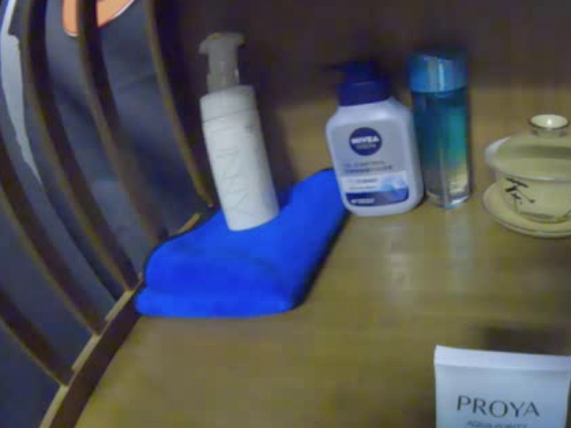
Is it more than 500 millimetres from the camera to the surface at <263, 62>? Yes or no? no
How far away does the surface at <232, 183> sit from the point where this was shot? Somewhere near 351 millimetres.
How far from the camera would you say the surface at <290, 149> is? About 382 millimetres from the camera.
